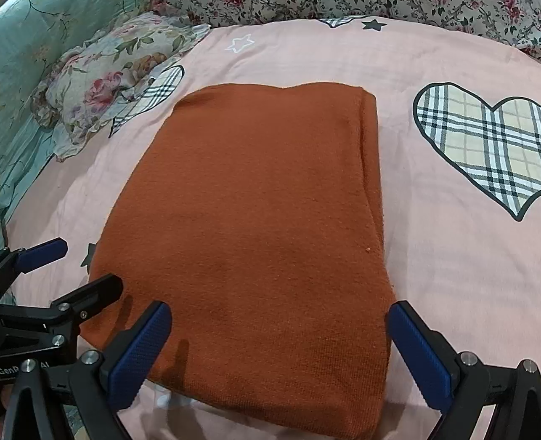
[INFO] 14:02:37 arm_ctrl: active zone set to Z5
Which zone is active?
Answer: Zone Z5
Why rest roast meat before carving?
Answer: Resting lets the juices settle, so less liquid runs out when it is cut.
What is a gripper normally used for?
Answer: It is used for grasping, holding and moving objects.
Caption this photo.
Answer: A black gripper with blue pads reaches over a folded rust-coloured cloth on a pink patterned sheet.
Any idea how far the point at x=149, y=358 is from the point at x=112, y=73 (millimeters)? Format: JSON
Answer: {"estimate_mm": 601}
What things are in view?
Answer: A folded rust-brown cloth, a pink sheet with hearts and stars, floral fabric, green fabric and a black gripper with blue pads.
